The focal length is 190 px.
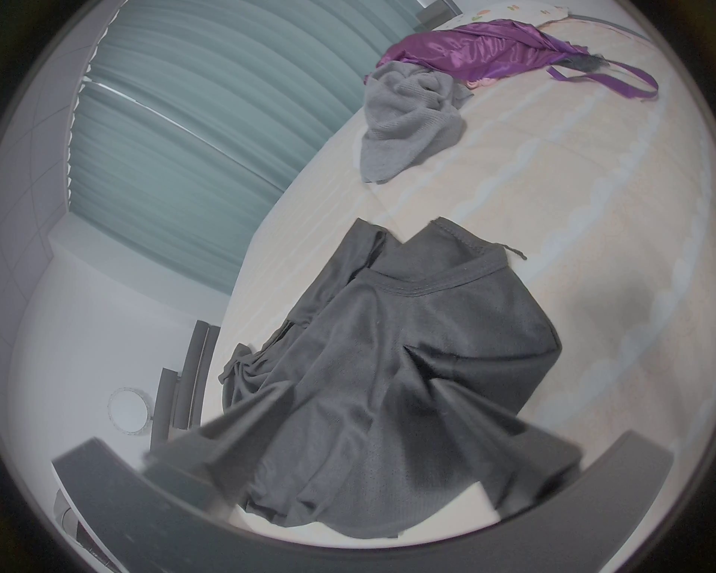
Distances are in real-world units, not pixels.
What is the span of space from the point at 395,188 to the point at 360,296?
0.158 metres

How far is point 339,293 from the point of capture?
18.3 cm

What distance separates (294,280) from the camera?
0.339 m

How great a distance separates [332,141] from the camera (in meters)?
0.807

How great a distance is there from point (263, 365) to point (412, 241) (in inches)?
11.04

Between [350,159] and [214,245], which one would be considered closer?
[350,159]

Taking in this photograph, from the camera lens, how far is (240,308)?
1.972ft

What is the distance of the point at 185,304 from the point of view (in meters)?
1.769

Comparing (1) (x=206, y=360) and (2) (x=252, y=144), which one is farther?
(1) (x=206, y=360)

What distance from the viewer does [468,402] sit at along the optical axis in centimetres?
7.2

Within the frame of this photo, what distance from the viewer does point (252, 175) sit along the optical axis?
1245mm

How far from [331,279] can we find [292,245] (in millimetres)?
260

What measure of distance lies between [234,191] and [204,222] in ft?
1.558

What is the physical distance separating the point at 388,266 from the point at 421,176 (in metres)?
0.131

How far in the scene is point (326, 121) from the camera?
1.046m

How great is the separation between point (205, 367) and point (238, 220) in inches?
61.98

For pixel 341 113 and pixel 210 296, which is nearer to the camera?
pixel 341 113

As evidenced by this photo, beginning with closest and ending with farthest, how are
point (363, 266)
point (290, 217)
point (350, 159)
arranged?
1. point (363, 266)
2. point (350, 159)
3. point (290, 217)

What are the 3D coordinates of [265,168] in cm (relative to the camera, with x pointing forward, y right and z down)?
(122.7, -69.1, -88.4)

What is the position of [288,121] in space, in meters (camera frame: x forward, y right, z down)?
(1.007, -0.465, -1.105)

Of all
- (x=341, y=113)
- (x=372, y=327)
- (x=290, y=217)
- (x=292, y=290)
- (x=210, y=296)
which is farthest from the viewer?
(x=210, y=296)

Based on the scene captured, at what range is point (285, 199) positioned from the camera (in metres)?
0.909

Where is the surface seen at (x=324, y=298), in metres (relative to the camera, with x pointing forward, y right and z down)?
(0.212, -0.036, 0.013)
